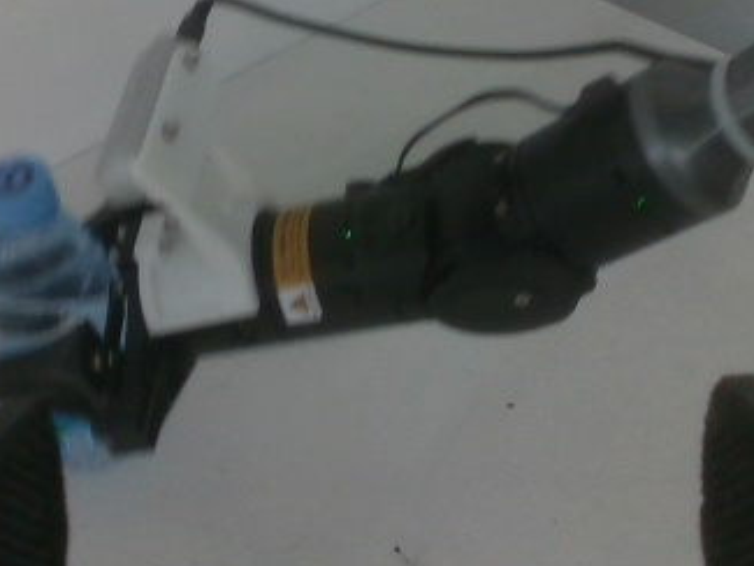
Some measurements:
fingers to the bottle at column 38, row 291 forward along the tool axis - 284 millimeters
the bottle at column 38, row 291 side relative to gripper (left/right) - left
